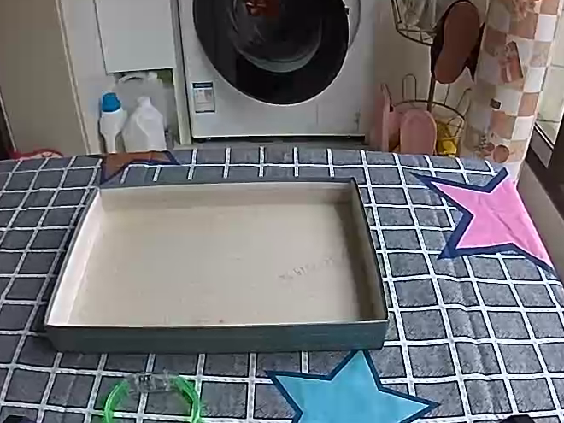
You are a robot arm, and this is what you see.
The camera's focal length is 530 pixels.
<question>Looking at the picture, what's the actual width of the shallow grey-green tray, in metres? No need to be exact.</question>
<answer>0.31 m</answer>
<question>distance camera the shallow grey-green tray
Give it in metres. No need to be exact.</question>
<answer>0.52 m</answer>
